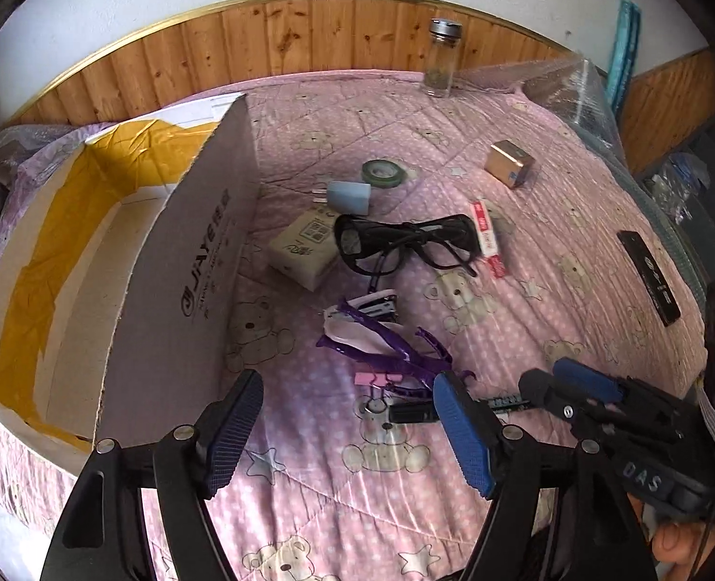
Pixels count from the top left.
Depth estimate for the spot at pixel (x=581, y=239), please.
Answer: about 0.309 m
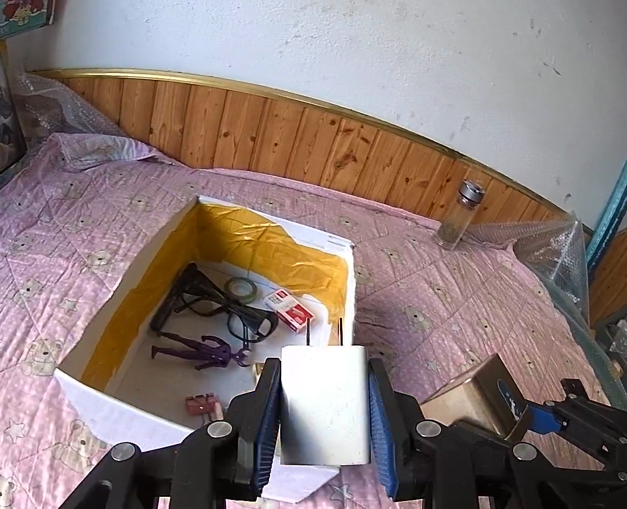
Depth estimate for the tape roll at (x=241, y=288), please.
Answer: about 0.472 m
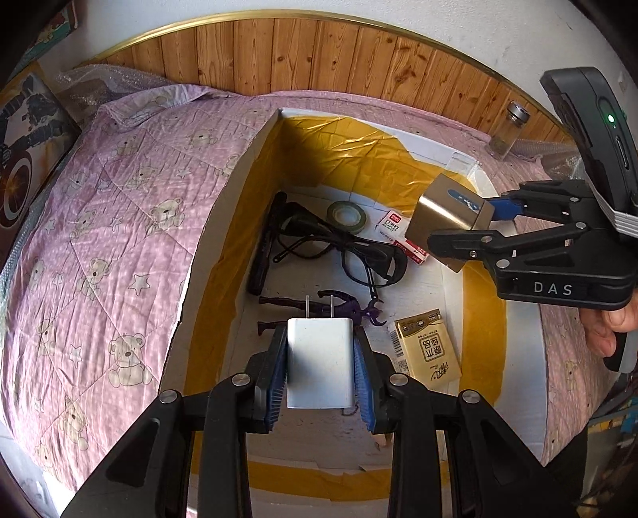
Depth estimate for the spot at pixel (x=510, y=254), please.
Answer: about 0.100 m
